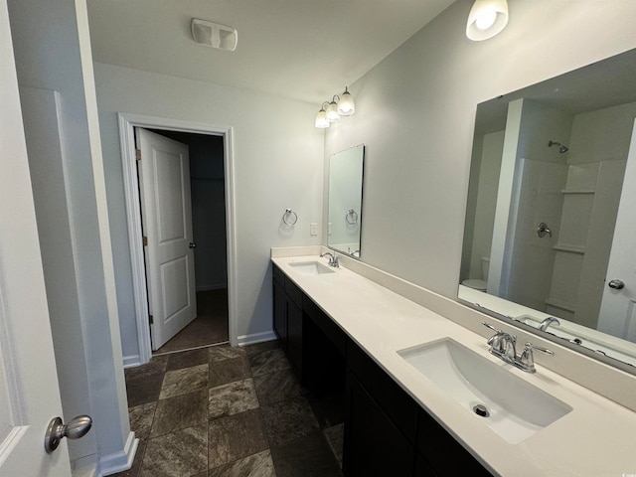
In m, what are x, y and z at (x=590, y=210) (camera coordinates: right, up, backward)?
(0.91, 0.09, -0.88)

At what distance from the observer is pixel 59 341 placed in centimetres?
119

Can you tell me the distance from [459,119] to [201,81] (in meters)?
1.99

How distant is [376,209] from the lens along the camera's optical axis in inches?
75.9

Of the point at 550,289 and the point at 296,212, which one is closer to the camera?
the point at 550,289

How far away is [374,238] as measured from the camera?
1957mm

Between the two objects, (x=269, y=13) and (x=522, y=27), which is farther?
(x=269, y=13)

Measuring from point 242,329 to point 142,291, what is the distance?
3.07 feet

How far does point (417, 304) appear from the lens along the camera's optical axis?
4.98ft

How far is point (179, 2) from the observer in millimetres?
1319

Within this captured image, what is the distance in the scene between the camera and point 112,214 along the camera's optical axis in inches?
81.4

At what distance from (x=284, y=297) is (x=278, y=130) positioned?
1515 mm

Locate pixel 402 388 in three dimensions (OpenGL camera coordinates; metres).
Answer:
(0.28, -0.49, -0.86)

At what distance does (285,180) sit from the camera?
2543mm

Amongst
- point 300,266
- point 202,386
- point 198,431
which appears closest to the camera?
point 198,431

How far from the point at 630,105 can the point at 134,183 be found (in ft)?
9.00

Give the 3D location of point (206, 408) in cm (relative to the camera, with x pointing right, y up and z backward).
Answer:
(-76, -115, -179)

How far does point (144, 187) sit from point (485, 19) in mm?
2455

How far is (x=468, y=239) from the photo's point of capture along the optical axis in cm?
127

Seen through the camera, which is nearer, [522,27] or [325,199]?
[522,27]

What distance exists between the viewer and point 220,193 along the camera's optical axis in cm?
407

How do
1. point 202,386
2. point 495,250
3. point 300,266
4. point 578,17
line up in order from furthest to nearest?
point 300,266 > point 202,386 > point 495,250 > point 578,17

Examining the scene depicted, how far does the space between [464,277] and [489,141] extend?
64 cm
